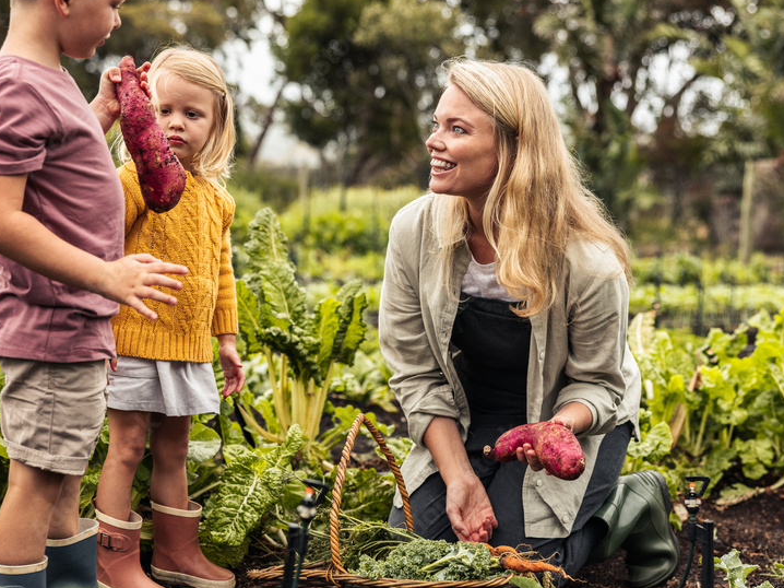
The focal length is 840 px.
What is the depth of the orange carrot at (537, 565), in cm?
183.9
